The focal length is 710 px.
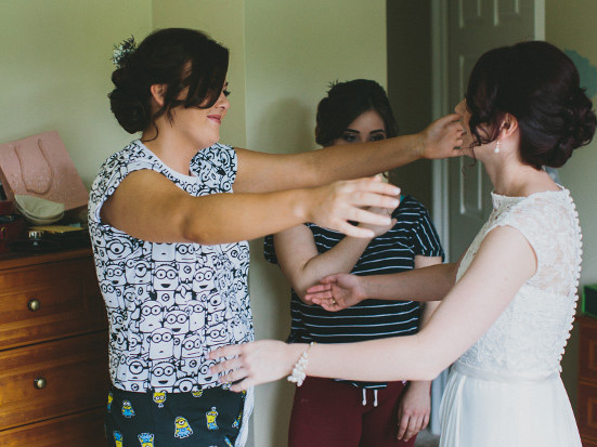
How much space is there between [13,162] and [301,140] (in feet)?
3.43

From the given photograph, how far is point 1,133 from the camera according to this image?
2.60 meters

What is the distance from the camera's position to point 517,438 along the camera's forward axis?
1506 millimetres

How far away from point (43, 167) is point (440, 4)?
6.45 ft

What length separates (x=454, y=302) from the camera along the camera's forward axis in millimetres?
1274

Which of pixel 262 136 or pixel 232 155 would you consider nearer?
pixel 232 155

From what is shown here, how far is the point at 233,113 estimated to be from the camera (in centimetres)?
235

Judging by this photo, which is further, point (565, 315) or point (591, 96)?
point (591, 96)

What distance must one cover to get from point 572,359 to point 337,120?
1942 mm

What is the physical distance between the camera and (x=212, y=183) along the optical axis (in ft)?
5.72

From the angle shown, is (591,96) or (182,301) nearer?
(182,301)

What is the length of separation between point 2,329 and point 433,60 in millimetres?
2280

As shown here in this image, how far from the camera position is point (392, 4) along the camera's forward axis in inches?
166

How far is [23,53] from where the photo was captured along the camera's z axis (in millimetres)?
2643

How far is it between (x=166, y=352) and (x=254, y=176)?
1.84ft

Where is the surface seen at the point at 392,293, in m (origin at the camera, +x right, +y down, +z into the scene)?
(0.24, 0.18, 1.79)

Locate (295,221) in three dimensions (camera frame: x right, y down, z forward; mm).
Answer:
(-5, -4, 1173)

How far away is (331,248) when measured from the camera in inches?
77.8

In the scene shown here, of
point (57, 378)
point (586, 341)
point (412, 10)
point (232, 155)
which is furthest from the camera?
point (412, 10)

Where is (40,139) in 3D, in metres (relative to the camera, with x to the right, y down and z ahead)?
(-0.95, -0.31, 2.62)

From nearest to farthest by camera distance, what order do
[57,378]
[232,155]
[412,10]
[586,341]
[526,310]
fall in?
[526,310] < [232,155] < [57,378] < [586,341] < [412,10]

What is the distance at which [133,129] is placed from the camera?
1680 mm

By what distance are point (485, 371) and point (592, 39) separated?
2158 mm
